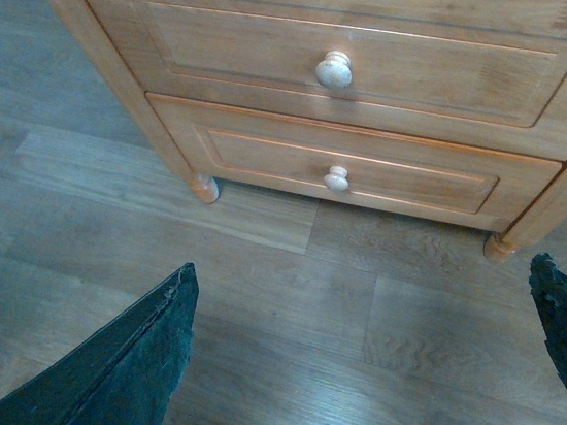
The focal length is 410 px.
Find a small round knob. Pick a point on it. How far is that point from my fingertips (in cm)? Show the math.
Where the fingertips would meet: pixel (355, 274), depth ~ 10.0 cm
Small round knob: pixel (333, 69), depth ~ 27.4 cm
Forward = object depth - fingertip depth = 27.4 - 10.0 = 17.4 cm
Right of the fingertips ~ -0.1 cm
Down from the fingertips ~ -9.8 cm
Distance = sqrt(forward**2 + right**2 + down**2) = sqrt(17.4**2 + (-0.1)**2 + (-9.8)**2) = 20.0 cm
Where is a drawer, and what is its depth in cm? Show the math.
Location: (403, 174)
Opposite edges: (171, 134), (534, 197)
Size in pixels = sqrt((534 - 171)**2 + (197 - 134)**2) = 368 px
Actual size ~ 37.3 cm
Depth = focal length * actual size / size in pixels = 410 * 37.3 / 368 = 41.6 cm
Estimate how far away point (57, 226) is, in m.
0.61
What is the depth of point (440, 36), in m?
0.25
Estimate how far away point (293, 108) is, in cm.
35.1
